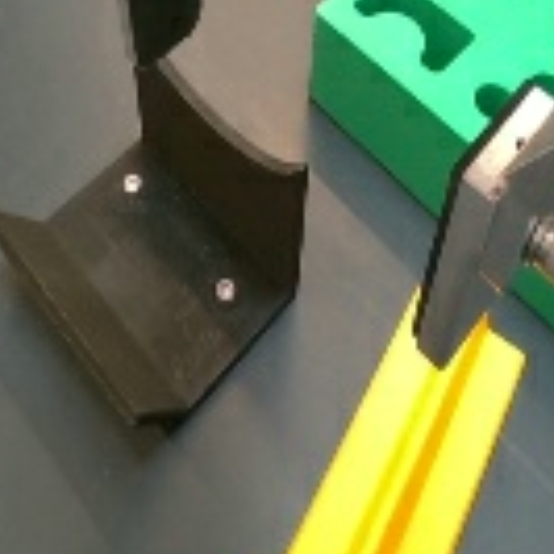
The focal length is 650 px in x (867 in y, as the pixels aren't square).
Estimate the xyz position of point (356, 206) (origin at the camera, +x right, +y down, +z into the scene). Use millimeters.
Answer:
(45, -30, 375)

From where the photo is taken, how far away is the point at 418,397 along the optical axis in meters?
0.281

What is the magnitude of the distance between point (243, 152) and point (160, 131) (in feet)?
0.241

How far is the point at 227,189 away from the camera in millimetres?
335

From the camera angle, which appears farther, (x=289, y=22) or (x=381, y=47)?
(x=289, y=22)

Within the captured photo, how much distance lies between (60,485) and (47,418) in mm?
27

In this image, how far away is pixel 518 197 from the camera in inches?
4.35

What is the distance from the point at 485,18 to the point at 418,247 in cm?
10.8

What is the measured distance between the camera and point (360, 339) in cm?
33.5

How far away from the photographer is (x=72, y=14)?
441 millimetres

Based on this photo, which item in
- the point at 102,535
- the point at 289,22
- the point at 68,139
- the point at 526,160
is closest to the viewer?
the point at 526,160

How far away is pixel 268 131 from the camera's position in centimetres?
39.9

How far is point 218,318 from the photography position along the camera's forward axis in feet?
1.078

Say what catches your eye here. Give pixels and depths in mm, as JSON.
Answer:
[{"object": "fixture", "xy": [156, 252], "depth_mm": 345}, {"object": "board", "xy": [406, 122], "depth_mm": 358}]

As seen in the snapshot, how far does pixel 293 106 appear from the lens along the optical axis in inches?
16.12

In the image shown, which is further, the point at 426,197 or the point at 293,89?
the point at 293,89

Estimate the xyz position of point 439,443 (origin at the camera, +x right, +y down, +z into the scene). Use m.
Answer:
(0.067, 0.052, 0.269)

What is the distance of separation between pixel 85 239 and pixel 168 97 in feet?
0.238
